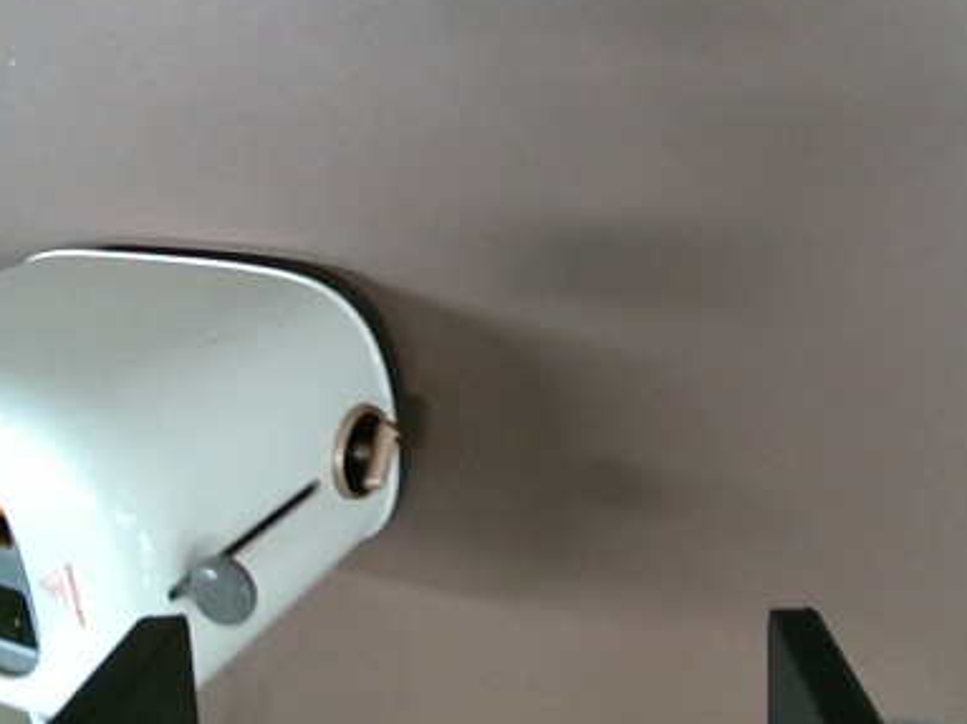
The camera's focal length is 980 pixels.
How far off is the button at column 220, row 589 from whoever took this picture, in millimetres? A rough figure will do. 311 mm
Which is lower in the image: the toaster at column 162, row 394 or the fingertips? the fingertips
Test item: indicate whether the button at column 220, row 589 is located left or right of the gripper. left
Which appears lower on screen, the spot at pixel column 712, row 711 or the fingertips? the spot at pixel column 712, row 711
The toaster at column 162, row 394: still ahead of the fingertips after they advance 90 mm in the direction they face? yes
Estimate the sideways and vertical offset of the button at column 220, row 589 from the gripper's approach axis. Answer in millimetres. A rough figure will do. left 97 mm, then down 69 mm
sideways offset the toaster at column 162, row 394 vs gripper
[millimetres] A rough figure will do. left 125 mm
